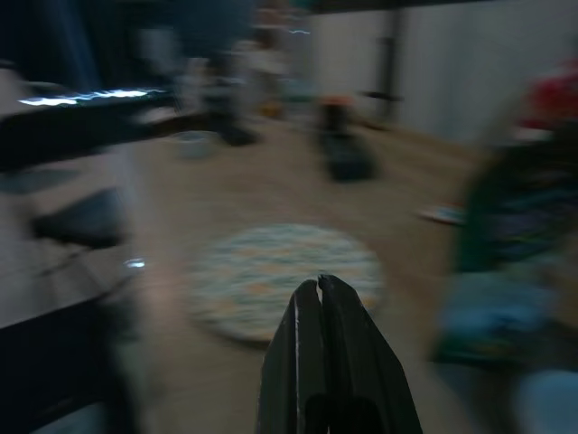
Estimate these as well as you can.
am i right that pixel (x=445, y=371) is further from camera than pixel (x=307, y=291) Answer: yes
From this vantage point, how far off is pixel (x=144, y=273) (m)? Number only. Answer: 0.397
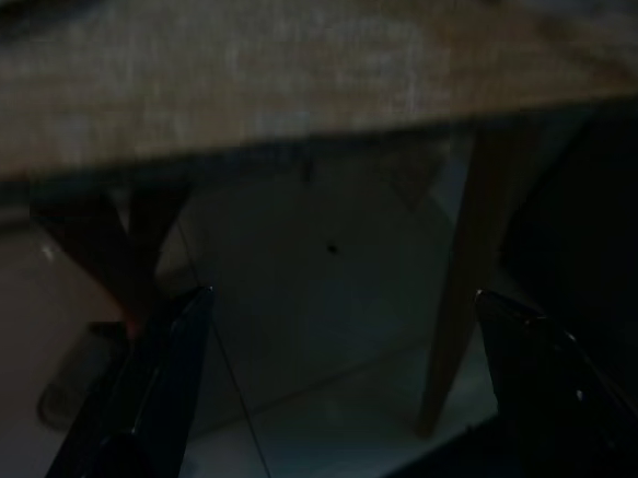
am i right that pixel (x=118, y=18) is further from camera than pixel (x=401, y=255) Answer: no
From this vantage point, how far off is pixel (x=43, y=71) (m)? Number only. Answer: 0.122
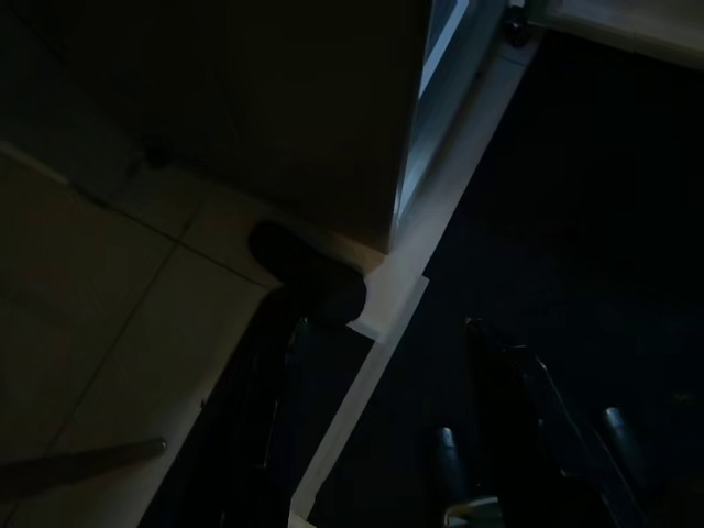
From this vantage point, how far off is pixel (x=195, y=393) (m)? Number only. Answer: 0.568
